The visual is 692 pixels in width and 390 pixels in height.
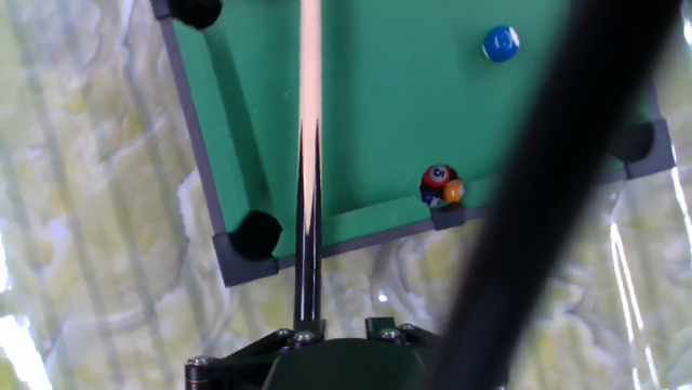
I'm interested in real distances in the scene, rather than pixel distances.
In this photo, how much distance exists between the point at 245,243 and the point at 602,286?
1.059 ft

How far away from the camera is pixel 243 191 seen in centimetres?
35.2

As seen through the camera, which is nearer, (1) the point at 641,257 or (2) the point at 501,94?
(2) the point at 501,94

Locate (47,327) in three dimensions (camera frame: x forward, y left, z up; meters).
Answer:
(0.418, 0.259, -0.107)

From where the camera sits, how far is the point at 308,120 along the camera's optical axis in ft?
1.115

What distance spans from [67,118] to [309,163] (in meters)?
0.226

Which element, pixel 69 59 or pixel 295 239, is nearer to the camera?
pixel 295 239

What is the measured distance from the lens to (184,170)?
1.380 feet

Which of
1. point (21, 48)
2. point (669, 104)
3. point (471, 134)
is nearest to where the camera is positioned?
point (471, 134)

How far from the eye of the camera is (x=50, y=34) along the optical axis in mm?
409

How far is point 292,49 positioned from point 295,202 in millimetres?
115

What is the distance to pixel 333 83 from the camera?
14.62 inches

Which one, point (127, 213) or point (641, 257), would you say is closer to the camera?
point (127, 213)

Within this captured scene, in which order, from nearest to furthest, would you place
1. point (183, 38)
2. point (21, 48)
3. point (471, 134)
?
point (183, 38) < point (471, 134) < point (21, 48)

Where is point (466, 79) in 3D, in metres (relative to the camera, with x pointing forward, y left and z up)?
(0.378, -0.090, 0.094)

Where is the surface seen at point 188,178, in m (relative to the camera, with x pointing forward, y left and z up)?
(0.421, 0.139, 0.020)

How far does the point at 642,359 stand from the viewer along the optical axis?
0.451 meters

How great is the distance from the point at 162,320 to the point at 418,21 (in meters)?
0.326

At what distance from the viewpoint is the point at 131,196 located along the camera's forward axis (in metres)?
0.419

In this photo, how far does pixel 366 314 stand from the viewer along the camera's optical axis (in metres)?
0.435

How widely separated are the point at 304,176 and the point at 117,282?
0.206 metres

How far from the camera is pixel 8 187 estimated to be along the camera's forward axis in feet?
1.352

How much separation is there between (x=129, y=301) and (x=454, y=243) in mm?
288
